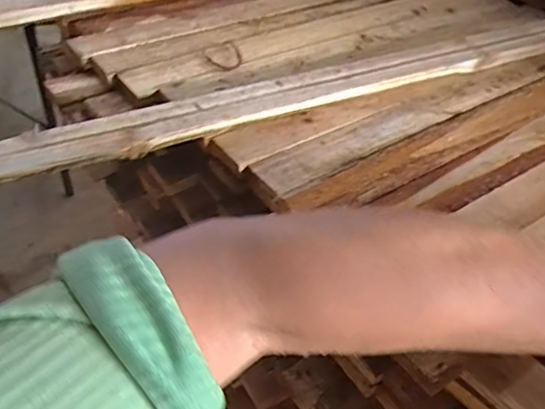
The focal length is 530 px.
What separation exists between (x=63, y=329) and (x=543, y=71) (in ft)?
1.727

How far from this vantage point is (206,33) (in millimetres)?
545

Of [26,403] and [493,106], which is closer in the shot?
[26,403]

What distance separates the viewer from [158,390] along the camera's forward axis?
180 millimetres

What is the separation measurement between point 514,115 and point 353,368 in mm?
271

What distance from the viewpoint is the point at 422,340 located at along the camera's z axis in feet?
0.773

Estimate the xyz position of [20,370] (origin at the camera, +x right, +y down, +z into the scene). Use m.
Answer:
(-0.080, 0.053, 0.171)

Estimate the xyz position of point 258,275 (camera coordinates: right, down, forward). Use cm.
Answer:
(-0.6, 3.0, 22.3)

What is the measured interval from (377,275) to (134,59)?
0.379 metres

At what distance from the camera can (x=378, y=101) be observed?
0.478 m

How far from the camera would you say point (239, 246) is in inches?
9.06

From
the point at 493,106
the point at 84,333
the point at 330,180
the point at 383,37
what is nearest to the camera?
the point at 84,333

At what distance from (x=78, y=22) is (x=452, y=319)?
50.7 cm

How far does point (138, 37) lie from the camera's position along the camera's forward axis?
0.533m

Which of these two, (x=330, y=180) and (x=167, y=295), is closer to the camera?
(x=167, y=295)

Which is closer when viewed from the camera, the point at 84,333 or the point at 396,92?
the point at 84,333

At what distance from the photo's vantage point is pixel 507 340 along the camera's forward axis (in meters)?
0.234

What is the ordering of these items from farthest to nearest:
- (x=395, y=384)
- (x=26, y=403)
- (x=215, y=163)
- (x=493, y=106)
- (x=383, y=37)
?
(x=383, y=37) > (x=493, y=106) > (x=215, y=163) > (x=395, y=384) > (x=26, y=403)

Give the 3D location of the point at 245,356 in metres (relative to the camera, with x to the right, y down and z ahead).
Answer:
(-0.012, 0.067, 0.235)

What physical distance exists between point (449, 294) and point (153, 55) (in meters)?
0.393

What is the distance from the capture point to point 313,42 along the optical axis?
0.543 meters

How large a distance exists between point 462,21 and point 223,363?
0.549 metres

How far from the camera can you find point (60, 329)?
186 mm
